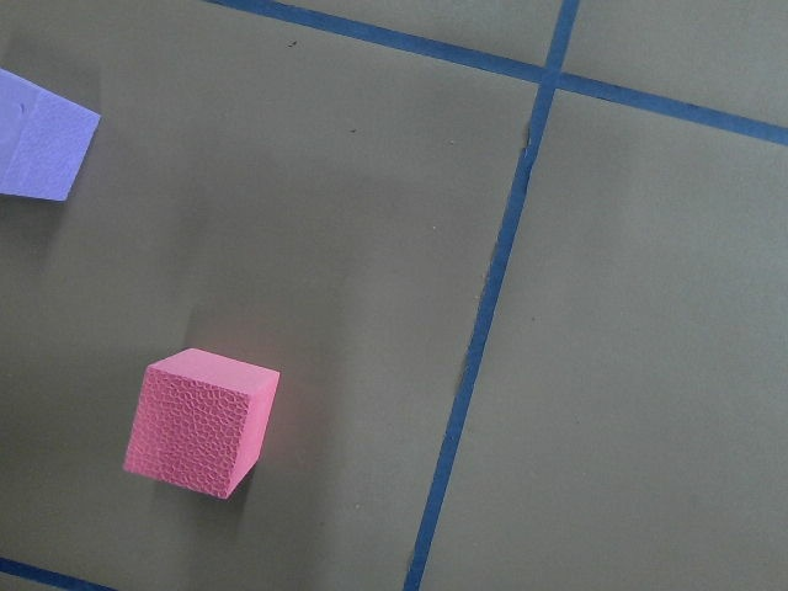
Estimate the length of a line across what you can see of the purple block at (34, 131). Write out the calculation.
Actual size ≈ 6.0 cm
Endpoints: (9, 193), (50, 93)
Apparent size = √((50 − 9)² + (193 − 93)²) = 108 px
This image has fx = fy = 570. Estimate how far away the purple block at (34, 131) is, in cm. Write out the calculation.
Distance from the camera = focal length × actual size ÷ apparent size = 570 × 6.0 ÷ 108 = 31.7 cm
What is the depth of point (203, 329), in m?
0.368
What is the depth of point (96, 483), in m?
0.377
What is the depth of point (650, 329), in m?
0.359
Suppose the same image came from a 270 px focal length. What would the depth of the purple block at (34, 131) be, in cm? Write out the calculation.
Distance from the camera = focal length × actual size ÷ apparent size = 270 × 6.0 ÷ 108 = 15.0 cm
